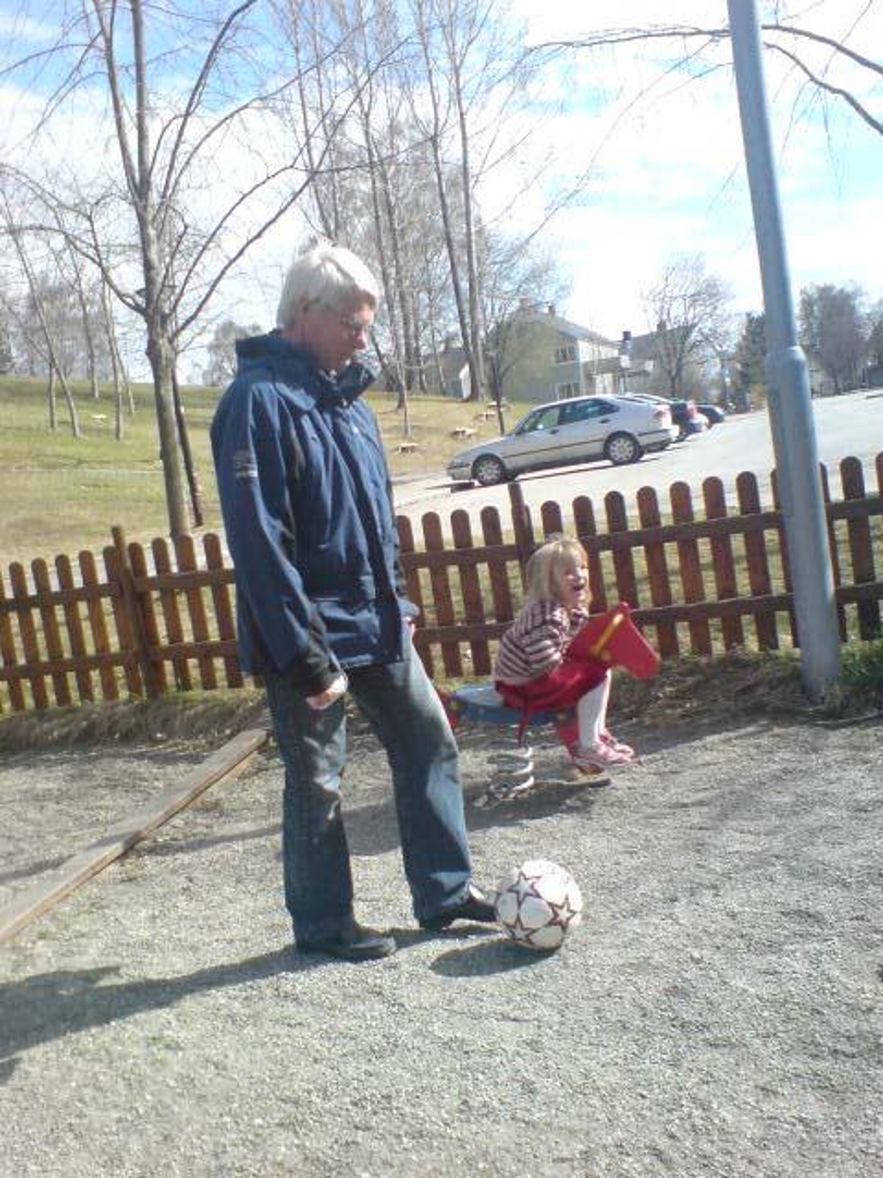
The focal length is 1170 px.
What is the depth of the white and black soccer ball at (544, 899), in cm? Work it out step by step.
Endpoints: (539, 859), (539, 951)
Physical size ≈ 26.1 cm
Size in the image = 951 − 859 = 92 px
Distance = focal length × physical size ÷ size in the image = 1170 × 26.1 ÷ 92 = 331.9 cm
